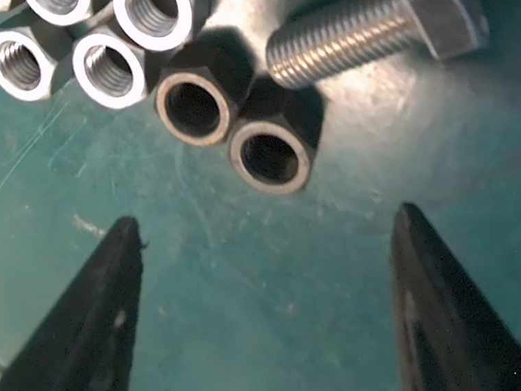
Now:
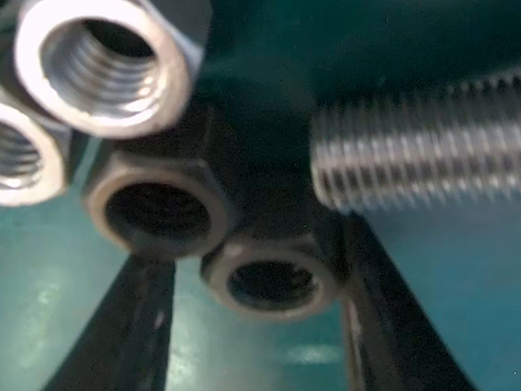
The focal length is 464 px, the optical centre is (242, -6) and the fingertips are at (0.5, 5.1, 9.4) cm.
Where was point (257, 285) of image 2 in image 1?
[262, 164]
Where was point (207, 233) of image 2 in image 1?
[220, 121]
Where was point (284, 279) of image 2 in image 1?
[277, 157]
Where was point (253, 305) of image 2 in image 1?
[263, 180]
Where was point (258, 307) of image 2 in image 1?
[267, 181]
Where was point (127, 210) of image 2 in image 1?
[179, 113]
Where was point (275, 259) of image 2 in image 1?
[262, 132]
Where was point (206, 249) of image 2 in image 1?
[222, 132]
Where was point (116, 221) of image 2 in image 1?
[172, 117]
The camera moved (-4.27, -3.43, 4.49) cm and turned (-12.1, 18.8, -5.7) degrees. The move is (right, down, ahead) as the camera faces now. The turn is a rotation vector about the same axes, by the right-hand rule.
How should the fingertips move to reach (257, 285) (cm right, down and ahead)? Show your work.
Same point in image 1: (262, 164)
Lens distortion: small
With the camera's turn undone = (262, 164) rotated by (12.1, -18.8, 5.7) degrees = (96, 57)
Parallax in y = 57 − 285 = -228 px
Pixels from centre = 57 − (-6) = 63 px
Depth = (focal length × move down − pixels from centre × move ahead) / parallax = (464 × (-3.43) − 63 × 4.49) / (-228) = (-1591.52 − 282.87) / (-228) = -1874.39 / (-228) = 8.2 cm
Right of the camera ≈ 0.3 cm
Down from the camera ≈ 4.8 cm
Offset = (right, down, depth) − fingertips = (0.3, 4.8, 8.2) − (0.5, 5.1, 9.4) = (-0.2, -0.3, -1.2) cm
Would the fingertips close on that exact spot? yes
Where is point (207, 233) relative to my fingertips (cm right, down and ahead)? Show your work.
Same point in image 1: (220, 121)
Lens distortion: small
With the camera's turn undone = (220, 121) rotated by (12.1, -18.8, 5.7) degrees = (54, 14)
Parallax in y = 14 − 233 = -219 px
Pixels from centre = 14 − (-6) = 20 px
Depth = (focal length × move down − pixels from centre × move ahead) / parallax = (464 × (-3.43) − 20 × 4.49) / (-219) = (-1591.52 − 89.8) / (-219) = -1681.32 / (-219) = 7.7 cm
Right of the camera ≈ -0.6 cm
Down from the camera ≈ 3.7 cm
Offset = (right, down, depth) − fingertips = (-0.6, 3.7, 7.7) − (0.5, 5.1, 9.4) = (-1.1, -1.4, -1.7) cm
Would the fingertips close on that exact spot? no
